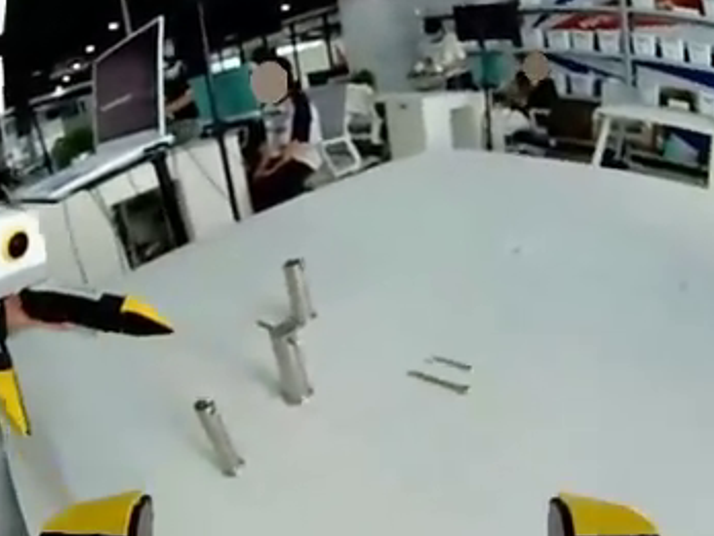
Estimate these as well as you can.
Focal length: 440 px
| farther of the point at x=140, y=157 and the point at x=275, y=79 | The point at x=275, y=79. |
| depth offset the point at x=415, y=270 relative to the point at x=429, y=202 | -23.5 cm. |
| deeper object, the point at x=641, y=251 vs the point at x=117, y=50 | The point at x=117, y=50. |
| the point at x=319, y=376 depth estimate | 35.6 cm. |
